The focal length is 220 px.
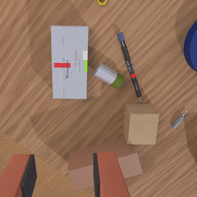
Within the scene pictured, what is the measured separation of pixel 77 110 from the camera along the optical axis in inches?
16.98

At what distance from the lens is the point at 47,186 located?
1.576m

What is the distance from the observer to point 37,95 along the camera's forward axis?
41.3cm

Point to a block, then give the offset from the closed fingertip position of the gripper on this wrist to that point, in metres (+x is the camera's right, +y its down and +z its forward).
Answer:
(85,161), offset (-0.009, 0.089, 0.312)

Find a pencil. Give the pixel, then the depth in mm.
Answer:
[129,65], 398 mm

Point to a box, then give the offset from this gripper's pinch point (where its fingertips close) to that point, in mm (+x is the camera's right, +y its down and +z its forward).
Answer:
(69, 61), offset (-32, -94, 255)

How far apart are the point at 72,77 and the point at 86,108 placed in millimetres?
82

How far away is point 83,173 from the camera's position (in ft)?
1.342

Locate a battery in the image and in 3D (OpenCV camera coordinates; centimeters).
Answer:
(108, 75), at (1.7, -4.0, 38.3)

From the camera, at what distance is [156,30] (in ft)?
1.272

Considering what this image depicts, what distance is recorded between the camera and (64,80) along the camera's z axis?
0.372 metres

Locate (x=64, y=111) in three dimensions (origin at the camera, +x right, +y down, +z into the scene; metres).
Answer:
(-0.068, 0.026, 0.430)

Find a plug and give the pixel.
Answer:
(179, 119)

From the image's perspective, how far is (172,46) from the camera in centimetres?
40.0

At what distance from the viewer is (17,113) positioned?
0.423m

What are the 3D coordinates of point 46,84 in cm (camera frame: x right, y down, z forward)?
(-9.8, -2.7, 40.7)
